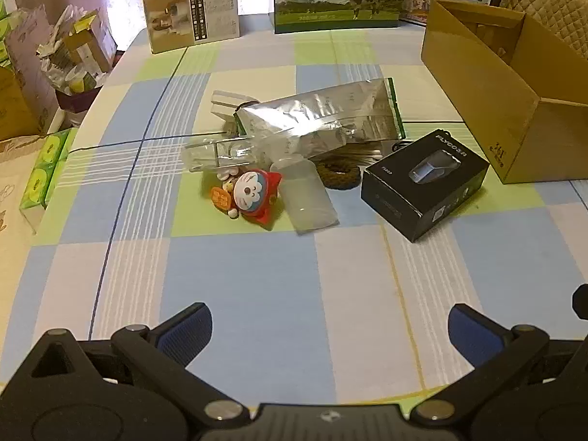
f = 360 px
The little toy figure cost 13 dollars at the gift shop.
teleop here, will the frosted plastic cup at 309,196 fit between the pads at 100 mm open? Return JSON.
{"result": true}

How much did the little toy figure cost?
13 dollars

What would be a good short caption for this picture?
Assorted items on a table

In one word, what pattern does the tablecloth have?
Plaid

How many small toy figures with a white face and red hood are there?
One

